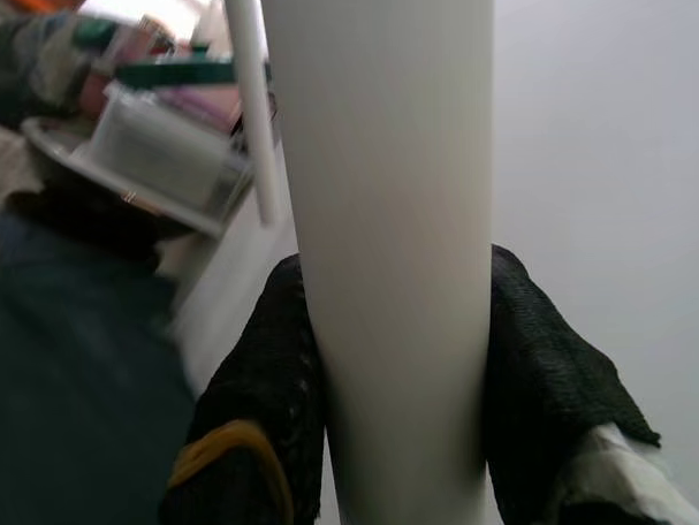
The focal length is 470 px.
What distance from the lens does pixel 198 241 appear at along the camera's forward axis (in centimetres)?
84.9

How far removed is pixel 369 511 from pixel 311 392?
28 mm

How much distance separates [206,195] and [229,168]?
0.211 ft

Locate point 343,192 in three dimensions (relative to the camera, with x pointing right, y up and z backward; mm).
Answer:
(-1, 9, -58)

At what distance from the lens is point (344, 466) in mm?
74

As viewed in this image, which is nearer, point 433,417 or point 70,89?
point 433,417

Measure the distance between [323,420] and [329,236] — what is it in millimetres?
25

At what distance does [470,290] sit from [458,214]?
10 mm

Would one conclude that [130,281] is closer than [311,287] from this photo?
No

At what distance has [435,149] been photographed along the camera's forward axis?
56 millimetres

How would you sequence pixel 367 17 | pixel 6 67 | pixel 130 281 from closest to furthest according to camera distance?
pixel 367 17, pixel 130 281, pixel 6 67

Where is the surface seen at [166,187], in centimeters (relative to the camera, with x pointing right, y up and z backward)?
(-32.3, 13.3, -82.0)

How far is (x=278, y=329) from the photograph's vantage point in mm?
65

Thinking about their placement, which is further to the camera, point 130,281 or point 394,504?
point 130,281

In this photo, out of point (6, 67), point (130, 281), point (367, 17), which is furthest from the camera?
point (6, 67)

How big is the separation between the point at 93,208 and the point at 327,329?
2.969 feet

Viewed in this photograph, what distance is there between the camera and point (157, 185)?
811 millimetres

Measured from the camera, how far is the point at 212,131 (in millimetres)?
819

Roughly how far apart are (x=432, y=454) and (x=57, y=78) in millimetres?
1245

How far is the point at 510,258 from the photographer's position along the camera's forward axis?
7.5 cm

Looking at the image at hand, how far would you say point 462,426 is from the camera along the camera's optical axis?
0.225 ft

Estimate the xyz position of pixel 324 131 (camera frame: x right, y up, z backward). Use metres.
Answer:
(-0.003, 0.016, -0.057)

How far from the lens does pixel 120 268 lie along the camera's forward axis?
0.731 meters
